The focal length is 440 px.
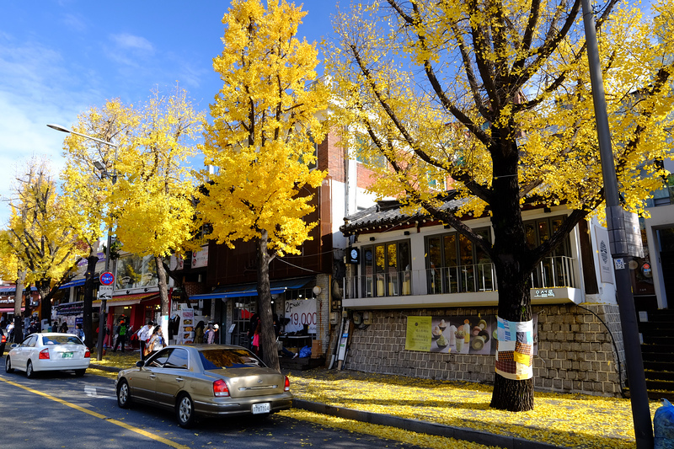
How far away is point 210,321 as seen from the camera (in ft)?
76.3

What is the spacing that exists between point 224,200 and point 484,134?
7.44m

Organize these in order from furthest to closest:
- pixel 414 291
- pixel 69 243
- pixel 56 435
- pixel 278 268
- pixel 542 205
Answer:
pixel 69 243, pixel 278 268, pixel 414 291, pixel 542 205, pixel 56 435

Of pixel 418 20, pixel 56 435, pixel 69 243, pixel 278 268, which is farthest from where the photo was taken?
pixel 69 243

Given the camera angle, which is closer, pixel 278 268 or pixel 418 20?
pixel 418 20

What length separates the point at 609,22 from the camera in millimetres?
8367

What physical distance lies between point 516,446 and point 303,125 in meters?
10.3

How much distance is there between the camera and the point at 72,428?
7445 mm

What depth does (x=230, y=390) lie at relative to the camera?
24.3ft

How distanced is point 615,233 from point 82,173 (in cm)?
2153

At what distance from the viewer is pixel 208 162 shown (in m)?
13.5

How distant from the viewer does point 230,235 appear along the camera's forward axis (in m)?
13.2

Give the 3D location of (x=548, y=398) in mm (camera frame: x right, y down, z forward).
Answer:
(4922, 4048, 10273)

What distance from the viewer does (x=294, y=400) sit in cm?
1003

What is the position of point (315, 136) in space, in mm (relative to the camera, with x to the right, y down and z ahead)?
(-656, -2675, 13445)

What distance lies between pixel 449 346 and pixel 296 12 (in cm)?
1107

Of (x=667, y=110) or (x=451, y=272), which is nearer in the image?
(x=667, y=110)

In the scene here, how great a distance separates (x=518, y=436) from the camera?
6688mm

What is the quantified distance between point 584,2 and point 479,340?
9349 mm

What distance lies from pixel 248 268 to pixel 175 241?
3.92m

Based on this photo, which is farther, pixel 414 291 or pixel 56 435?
pixel 414 291

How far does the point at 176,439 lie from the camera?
6914 mm

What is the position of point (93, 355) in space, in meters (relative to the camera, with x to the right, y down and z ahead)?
(-12.16, 6.56, 21.97)
